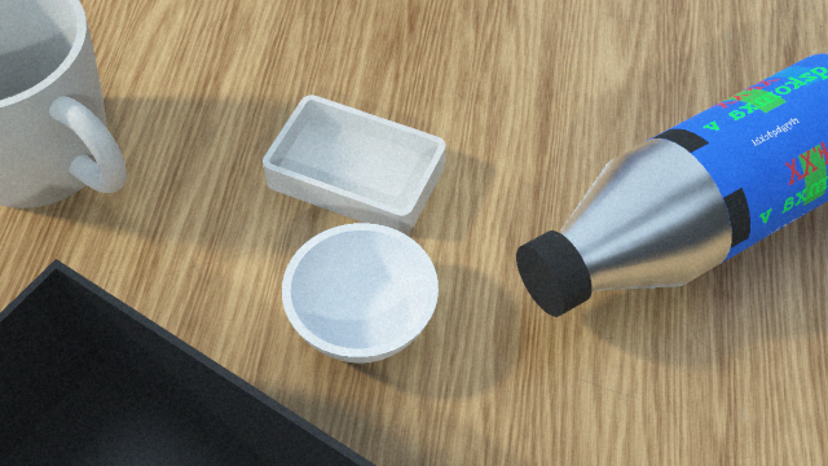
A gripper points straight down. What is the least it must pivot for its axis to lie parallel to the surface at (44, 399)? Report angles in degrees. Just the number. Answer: 0
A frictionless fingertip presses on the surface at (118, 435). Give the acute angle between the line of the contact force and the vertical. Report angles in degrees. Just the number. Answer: 0
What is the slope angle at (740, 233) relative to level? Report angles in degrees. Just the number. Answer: 73
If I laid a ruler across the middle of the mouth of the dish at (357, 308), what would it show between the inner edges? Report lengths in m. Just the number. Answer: 0.053
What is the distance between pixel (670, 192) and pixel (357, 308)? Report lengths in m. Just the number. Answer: 0.129
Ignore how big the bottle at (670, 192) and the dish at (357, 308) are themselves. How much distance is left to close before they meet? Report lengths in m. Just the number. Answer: 0.031
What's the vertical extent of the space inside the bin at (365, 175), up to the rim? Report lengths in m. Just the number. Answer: 0.012
